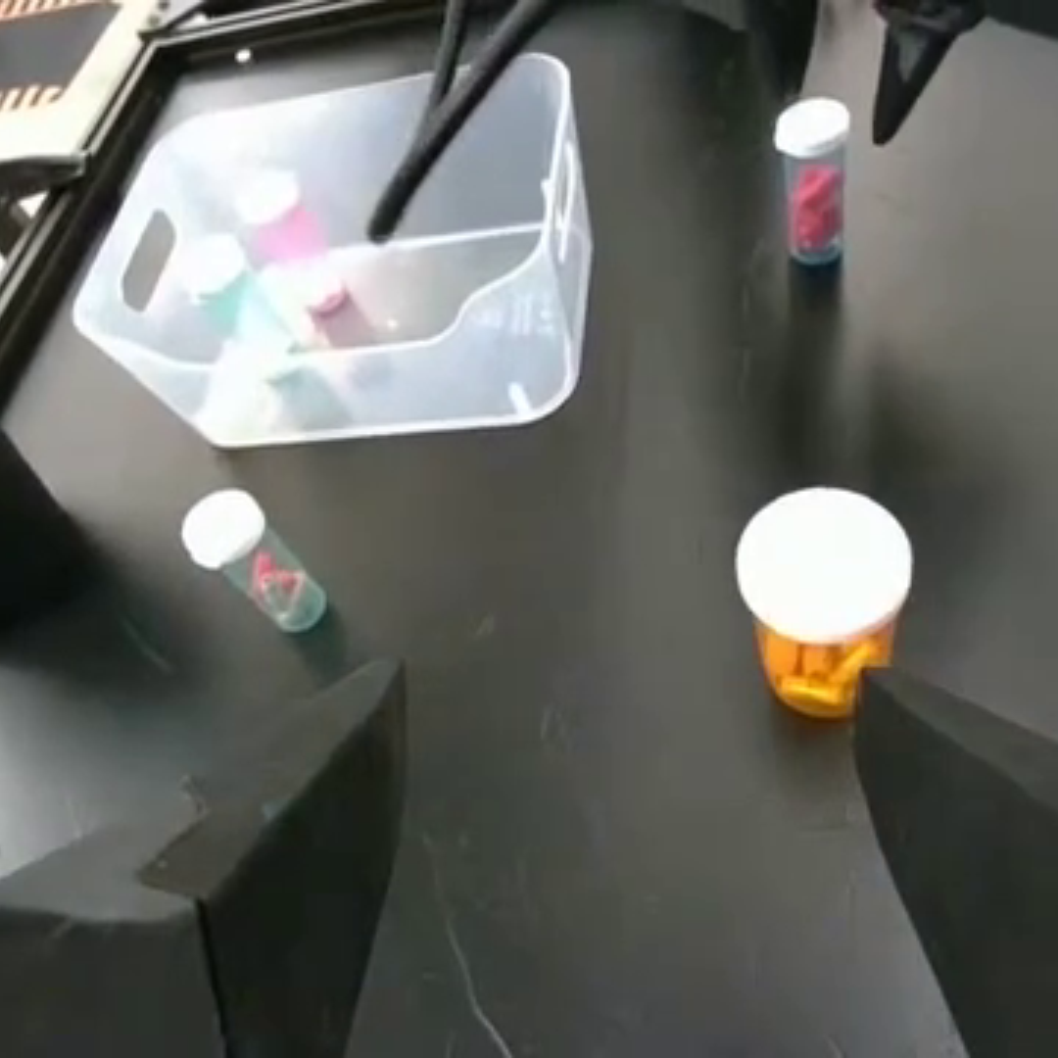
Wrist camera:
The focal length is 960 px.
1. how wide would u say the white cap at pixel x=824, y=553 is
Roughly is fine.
About 4 cm.
